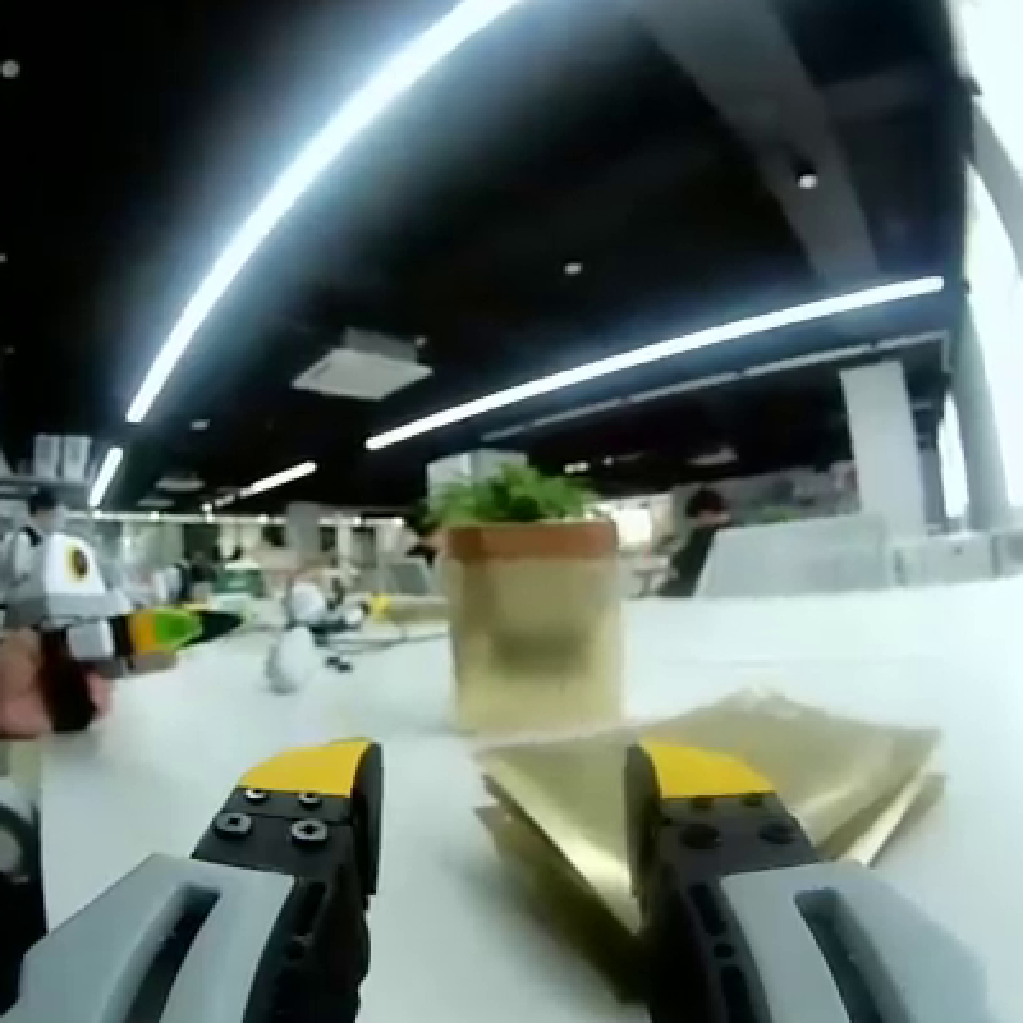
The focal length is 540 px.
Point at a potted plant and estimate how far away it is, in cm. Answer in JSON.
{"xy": [530, 566], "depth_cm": 37.9}
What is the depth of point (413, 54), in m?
1.366
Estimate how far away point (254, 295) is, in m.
3.274
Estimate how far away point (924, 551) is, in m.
2.203
